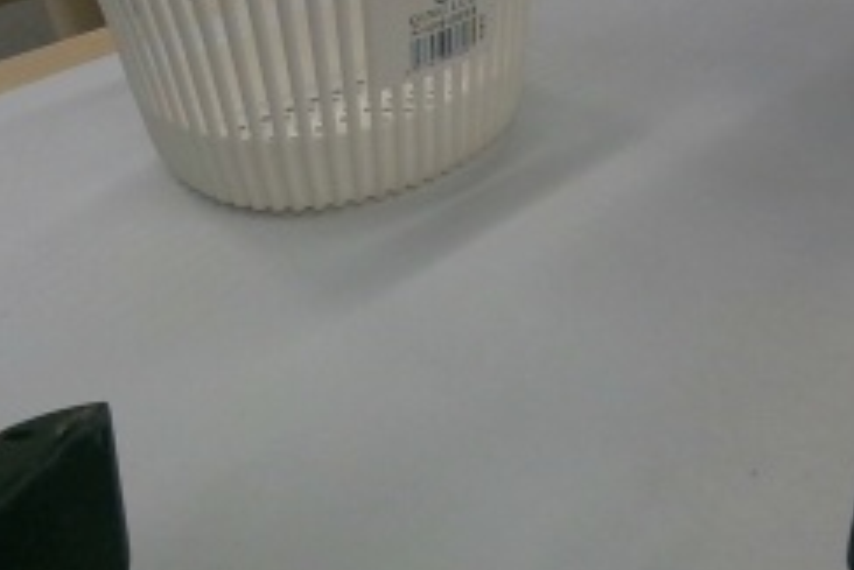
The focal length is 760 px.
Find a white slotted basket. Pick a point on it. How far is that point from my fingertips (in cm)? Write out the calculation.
Where the fingertips would meet: at (496, 417), depth ≈ 11.2 cm
White slotted basket: at (327, 75), depth ≈ 23.2 cm
Forward = object depth − fingertip depth = 23.2 − 11.2 = 12.0 cm
Right of the fingertips ≈ -4.0 cm
Down from the fingertips ≈ -9.8 cm
Distance = √(forward² + right² + down²) = √(12.0² + (-4.0)² + (-9.8)²) = 16.0 cm
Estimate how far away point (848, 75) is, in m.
0.34
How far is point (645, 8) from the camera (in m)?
0.40
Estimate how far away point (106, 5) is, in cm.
23.9
